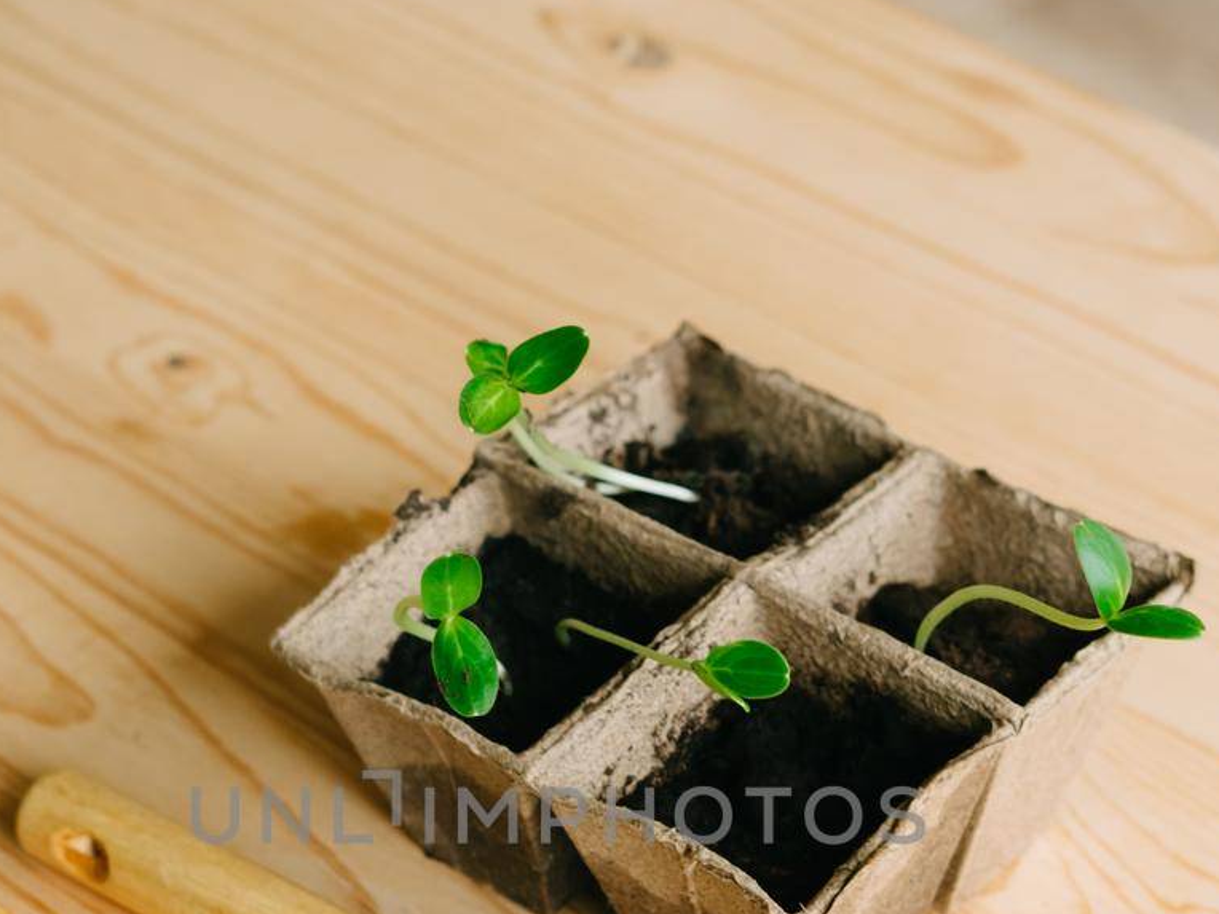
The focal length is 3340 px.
Q1. Depth to the seedling seen at (x=1096, y=581), please.
A1. 656 mm.

Q2. Depth to pixel (x=734, y=125), please.
A2. 915 mm.

Q3. Depth to pixel (x=417, y=262), please.
A3. 877 mm.

Q4. Depth to pixel (x=980, y=516), please.
A4. 722 mm.

